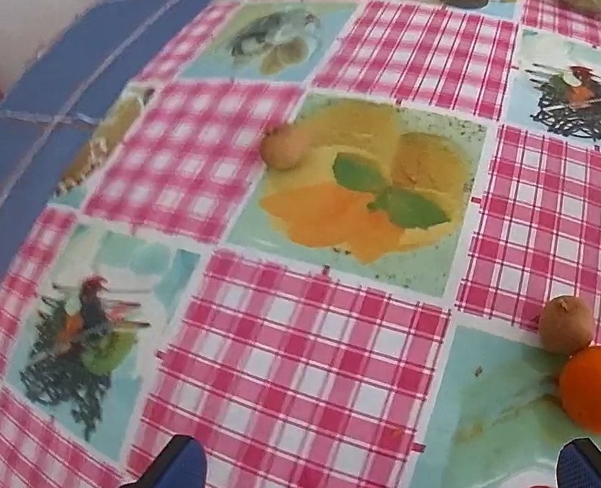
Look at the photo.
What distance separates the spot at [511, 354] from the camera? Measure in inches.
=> 6.2 inches
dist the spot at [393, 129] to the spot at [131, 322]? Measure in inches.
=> 7.0 inches
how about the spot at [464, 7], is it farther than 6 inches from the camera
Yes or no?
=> yes
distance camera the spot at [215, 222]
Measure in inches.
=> 9.0 inches
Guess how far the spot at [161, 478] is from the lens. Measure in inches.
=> 3.2 inches
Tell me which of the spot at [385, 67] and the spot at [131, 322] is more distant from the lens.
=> the spot at [385, 67]
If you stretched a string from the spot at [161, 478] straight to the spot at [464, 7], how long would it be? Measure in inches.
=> 14.3 inches
